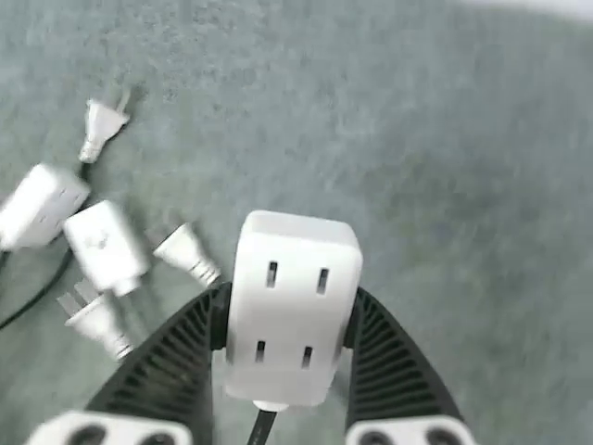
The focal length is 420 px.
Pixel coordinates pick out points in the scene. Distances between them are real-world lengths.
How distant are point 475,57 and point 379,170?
10.0 cm

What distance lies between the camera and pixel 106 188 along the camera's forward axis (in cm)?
28.3

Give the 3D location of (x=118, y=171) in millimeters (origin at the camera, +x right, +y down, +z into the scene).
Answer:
(-118, -31, 285)

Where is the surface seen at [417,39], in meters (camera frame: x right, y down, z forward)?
(0.084, -0.120, 0.283)

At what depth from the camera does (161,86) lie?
0.293 meters

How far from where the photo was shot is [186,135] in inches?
11.29

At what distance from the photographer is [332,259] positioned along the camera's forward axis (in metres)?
0.109

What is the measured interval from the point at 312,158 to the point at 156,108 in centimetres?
11.4

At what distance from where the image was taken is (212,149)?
285 millimetres

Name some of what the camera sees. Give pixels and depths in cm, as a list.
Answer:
- white outlet block (294, 270): 11.0 cm

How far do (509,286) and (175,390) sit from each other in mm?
235

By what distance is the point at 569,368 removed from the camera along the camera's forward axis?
25.2cm

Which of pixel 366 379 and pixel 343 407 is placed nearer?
pixel 366 379

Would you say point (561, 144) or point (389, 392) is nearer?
point (389, 392)

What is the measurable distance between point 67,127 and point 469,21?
284mm

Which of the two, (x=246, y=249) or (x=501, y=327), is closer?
(x=246, y=249)

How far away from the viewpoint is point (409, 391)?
85mm

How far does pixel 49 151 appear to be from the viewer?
0.944ft
